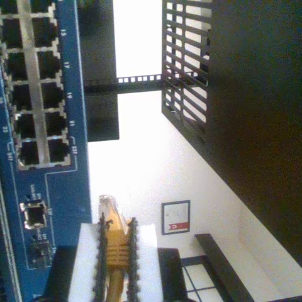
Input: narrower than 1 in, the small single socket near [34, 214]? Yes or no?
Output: Yes.
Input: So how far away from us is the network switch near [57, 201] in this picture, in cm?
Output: 20.0 cm.
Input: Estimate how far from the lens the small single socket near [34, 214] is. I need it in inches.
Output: 7.9 in.
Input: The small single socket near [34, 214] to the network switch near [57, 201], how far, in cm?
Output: 1.4 cm.
